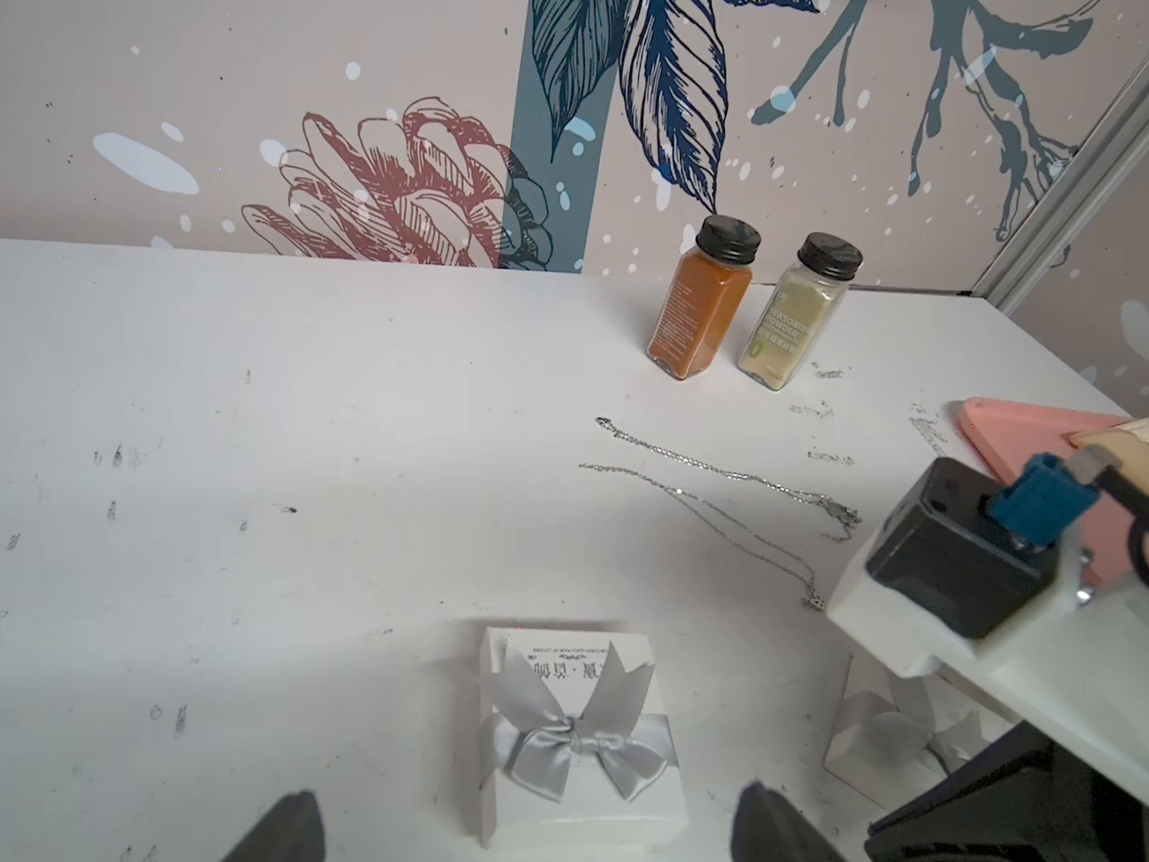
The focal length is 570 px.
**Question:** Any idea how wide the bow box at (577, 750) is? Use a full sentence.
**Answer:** To grasp the bow box at (577, 750), the gripper must open about 0.077 metres.

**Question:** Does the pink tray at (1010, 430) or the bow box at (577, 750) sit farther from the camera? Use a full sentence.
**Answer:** Given the pink tray at (1010, 430) and the bow box at (577, 750), the farther one from the lens is the pink tray.

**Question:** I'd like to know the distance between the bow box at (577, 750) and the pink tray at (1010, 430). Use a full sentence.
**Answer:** The distance of the bow box at (577, 750) from the pink tray at (1010, 430) is about 0.514 metres.

